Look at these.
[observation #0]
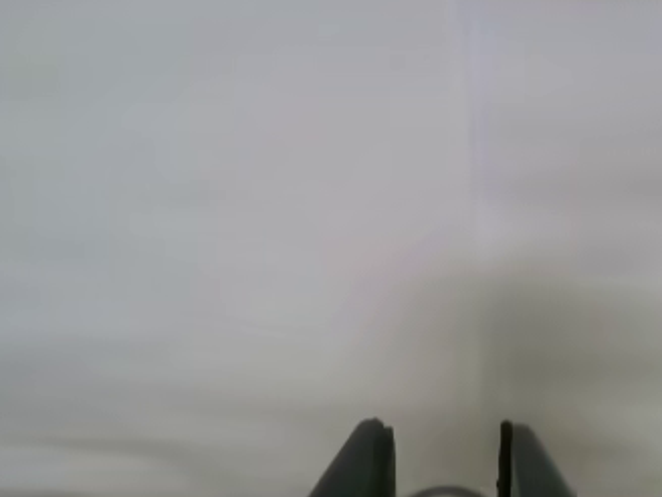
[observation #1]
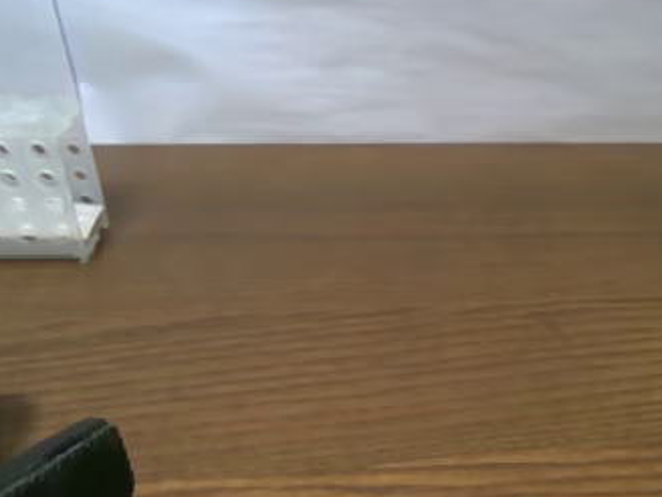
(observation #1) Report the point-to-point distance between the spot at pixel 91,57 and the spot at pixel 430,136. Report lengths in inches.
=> 11.7 inches
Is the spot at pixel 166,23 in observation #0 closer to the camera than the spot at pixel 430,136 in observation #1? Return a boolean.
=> true
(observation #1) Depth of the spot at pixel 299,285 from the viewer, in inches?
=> 17.4 inches
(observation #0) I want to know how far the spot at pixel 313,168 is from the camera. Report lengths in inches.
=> 13.1 inches
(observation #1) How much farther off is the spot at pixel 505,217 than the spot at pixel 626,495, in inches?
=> 8.8 inches
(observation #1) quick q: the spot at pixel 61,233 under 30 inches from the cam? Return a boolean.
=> true
